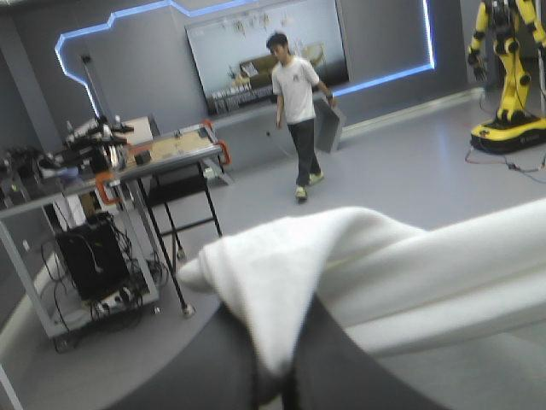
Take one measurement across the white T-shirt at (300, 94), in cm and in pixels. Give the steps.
Real size ≈ 55.4 cm
Edges: (287, 65), (311, 118)
Size in the image = sqrt((311 - 287)^2 + (118 - 65)^2) = 58 px
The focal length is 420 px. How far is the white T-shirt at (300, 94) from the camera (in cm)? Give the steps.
Distance = focal length * real size / size in the image = 420 * 55.4 / 58 = 401.2 cm
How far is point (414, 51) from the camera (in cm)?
527.7
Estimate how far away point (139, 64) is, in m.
4.91
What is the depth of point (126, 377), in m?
2.51
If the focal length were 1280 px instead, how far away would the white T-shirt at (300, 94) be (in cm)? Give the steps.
Distance = focal length * real size / size in the image = 1280 * 55.4 / 58 = 1222.6 cm
